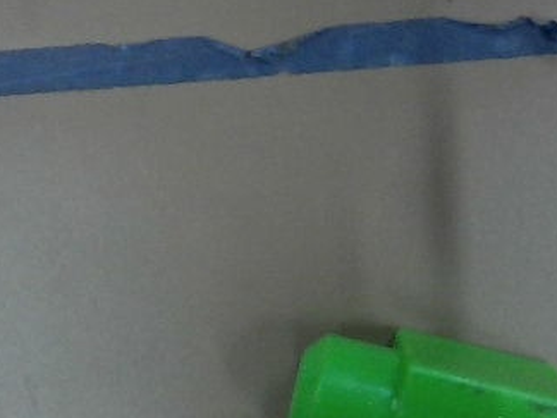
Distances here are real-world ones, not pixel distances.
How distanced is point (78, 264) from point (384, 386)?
0.08 meters

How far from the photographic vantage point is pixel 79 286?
0.19 meters

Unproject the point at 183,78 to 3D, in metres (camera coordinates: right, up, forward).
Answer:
(-0.022, 0.030, 0.184)

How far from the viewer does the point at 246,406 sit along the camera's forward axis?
191 mm

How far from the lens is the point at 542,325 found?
0.18 meters

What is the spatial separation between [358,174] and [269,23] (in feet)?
0.13

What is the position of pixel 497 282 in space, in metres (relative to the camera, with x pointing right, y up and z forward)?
(0.051, -0.017, 0.185)

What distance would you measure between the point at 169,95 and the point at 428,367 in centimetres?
8.4

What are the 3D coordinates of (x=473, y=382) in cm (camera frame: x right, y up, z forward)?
(3.8, -3.4, 15.5)

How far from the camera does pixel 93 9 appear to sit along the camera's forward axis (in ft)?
0.60

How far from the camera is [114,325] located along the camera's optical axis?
190 mm

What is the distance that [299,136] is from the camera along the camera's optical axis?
184 mm

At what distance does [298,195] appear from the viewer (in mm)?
185

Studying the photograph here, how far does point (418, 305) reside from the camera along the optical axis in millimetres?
186

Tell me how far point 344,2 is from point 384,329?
0.08 m

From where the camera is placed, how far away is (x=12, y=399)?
0.19 meters

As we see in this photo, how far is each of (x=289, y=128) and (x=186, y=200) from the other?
0.096 ft

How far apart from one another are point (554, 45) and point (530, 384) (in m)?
0.07
